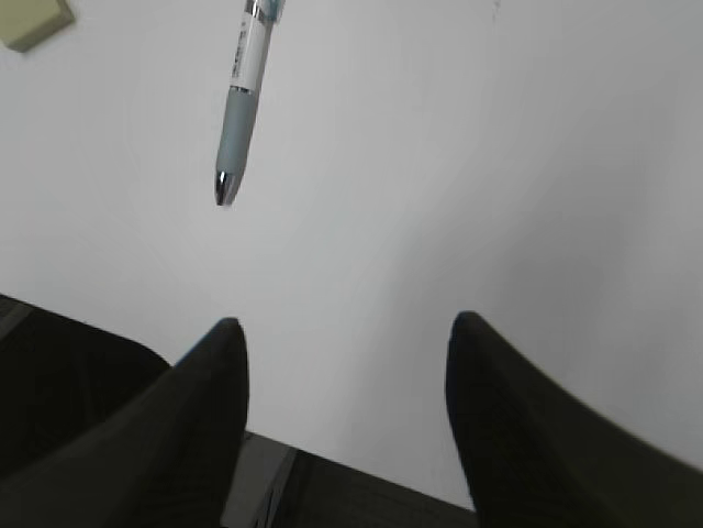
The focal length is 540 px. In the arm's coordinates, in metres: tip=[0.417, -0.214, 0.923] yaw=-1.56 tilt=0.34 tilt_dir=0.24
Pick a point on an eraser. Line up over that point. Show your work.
Eraser: at (28, 21)
Going straight down, the gripper lands at: (366, 269)
Gap right in the picture ≈ -0.153 m
Gap up in the picture ≈ 0.114 m
Picture right, in the arm's axes = (cos(yaw), sin(yaw)) = (cos(-1.56), sin(-1.56)) = (0.011, -1.000)
Picture up, in the arm's axes = (-sin(yaw), cos(yaw)) = (1.000, 0.011)
Move = gap right × picture right + gap up × picture up = -0.153 × (0.011, -1.000) + 0.114 × (1.000, 0.011) = (0.112, 0.154) m
Goal = tip + move = (0.417, -0.214) + (0.112, 0.154) = (0.529, -0.060) m
Distance to move = √(0.112² + 0.154²) = 0.190 m
Lined up already (within 0.02 m)? 0.190 ≥ 0.02, so no
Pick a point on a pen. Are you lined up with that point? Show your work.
Pen: at (235, 125)
Going straight down, the gripper lands at: (366, 269)
Gap right in the picture ≈ -0.059 m
Gap up in the picture ≈ 0.068 m
Picture right, in the arm's axes = (cos(yaw), sin(yaw)) = (cos(-1.56), sin(-1.56)) = (0.011, -1.000)
Picture up, in the arm's axes = (-sin(yaw), cos(yaw)) = (1.000, 0.011)
Move = gap right × picture right + gap up × picture up = -0.059 × (0.011, -1.000) + 0.068 × (1.000, 0.011) = (0.067, 0.060) m
Goal = tip + move = (0.417, -0.214) + (0.067, 0.060) = (0.484, -0.154) m
Distance to move = √(0.067² + 0.060²) = 0.090 m
Lined up (within 0.02 m)? 0.090 ≥ 0.02, so no
